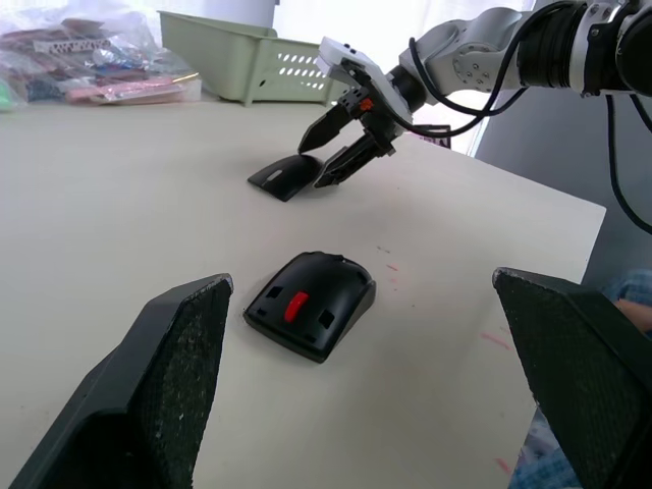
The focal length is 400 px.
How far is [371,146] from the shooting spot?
41.0cm

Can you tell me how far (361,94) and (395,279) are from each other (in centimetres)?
18.7

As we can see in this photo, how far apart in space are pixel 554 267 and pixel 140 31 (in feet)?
2.349

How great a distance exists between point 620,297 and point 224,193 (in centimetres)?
88.4

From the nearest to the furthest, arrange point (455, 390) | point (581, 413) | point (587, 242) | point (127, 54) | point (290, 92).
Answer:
1. point (581, 413)
2. point (455, 390)
3. point (587, 242)
4. point (127, 54)
5. point (290, 92)

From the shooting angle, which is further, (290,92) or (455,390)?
(290,92)

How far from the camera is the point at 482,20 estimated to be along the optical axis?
1.114 ft

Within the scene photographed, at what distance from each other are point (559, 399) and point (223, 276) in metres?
0.078

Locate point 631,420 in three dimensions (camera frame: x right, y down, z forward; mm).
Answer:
(46, 26, 60)

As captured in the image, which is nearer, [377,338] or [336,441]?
[336,441]

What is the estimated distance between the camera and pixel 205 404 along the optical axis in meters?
0.084

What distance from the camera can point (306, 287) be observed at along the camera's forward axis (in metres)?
0.240

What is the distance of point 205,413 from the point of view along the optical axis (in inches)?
3.32

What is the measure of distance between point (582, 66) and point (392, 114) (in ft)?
0.506

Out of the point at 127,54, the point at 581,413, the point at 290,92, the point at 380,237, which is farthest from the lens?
the point at 290,92

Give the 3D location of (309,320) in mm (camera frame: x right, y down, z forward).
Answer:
(-11, 40, 226)

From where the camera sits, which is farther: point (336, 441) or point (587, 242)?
point (587, 242)

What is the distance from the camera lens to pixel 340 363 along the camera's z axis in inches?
8.90

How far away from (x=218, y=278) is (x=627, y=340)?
0.082 m

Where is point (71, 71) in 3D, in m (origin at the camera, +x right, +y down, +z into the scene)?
(-0.356, -0.248, 0.543)

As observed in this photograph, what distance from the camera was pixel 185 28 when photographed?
688mm

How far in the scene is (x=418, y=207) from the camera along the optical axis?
460mm

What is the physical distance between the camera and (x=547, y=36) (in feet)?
0.999
